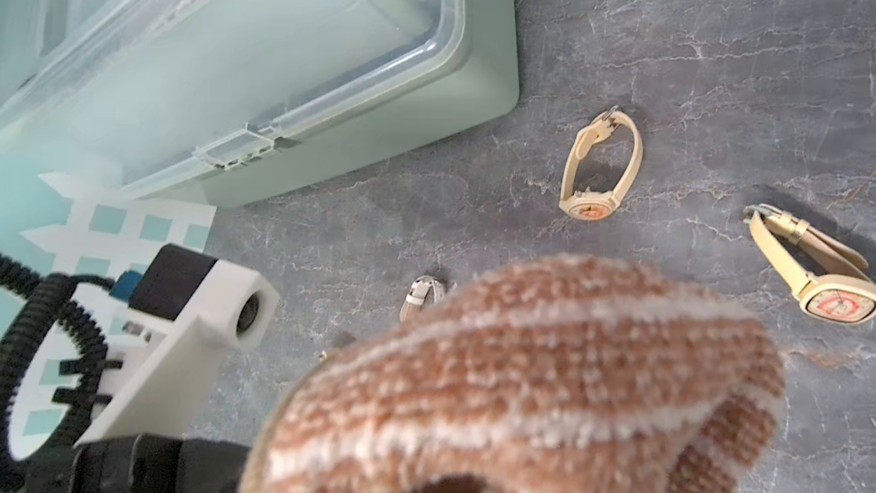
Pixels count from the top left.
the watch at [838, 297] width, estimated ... 3.6 cm
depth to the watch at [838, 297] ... 24.6 cm
